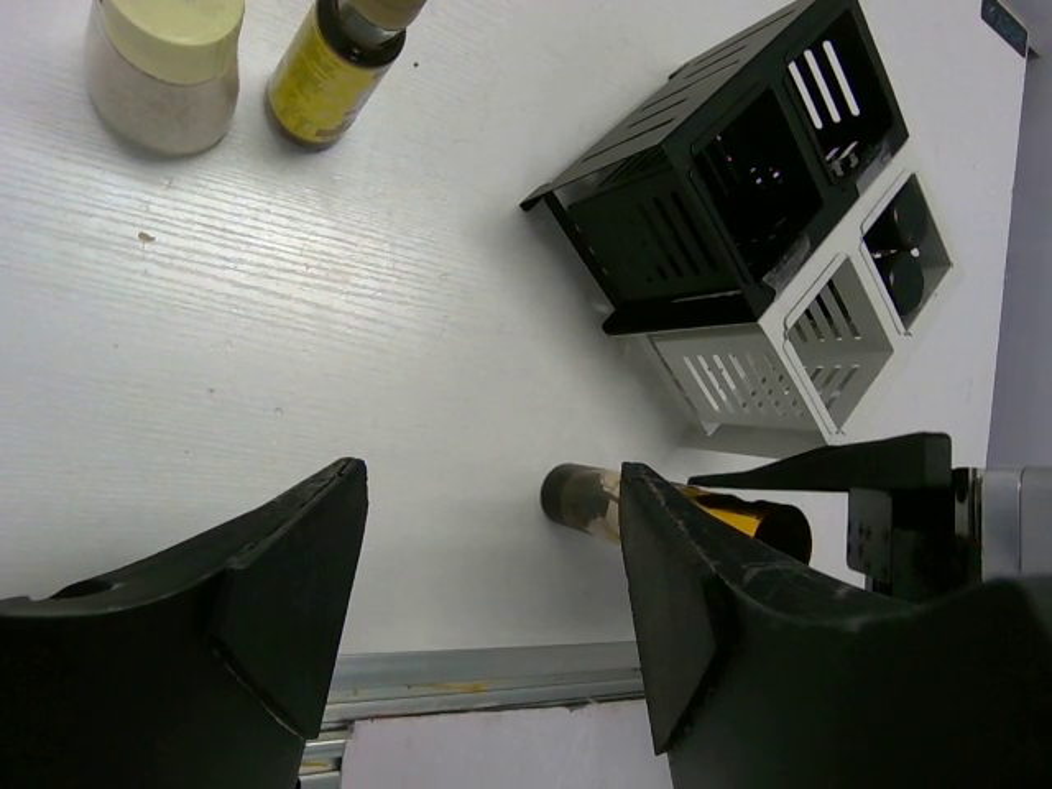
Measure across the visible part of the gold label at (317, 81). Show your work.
Physical size ≈ 4.0 cm
Opposite edges: (283, 58), (359, 109)
Apparent size = √((359 - 283)² + (109 - 58)²) = 92 px
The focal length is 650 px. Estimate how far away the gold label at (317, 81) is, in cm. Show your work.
Depth = focal length × physical size / apparent size = 650 × 4.0 / 92 = 28.3 cm
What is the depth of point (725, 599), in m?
0.072
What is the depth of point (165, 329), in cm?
31.6
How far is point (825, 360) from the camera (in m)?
0.434
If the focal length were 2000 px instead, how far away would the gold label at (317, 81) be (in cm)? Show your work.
Depth = focal length × physical size / apparent size = 2000 × 4.0 / 92 = 87.0 cm
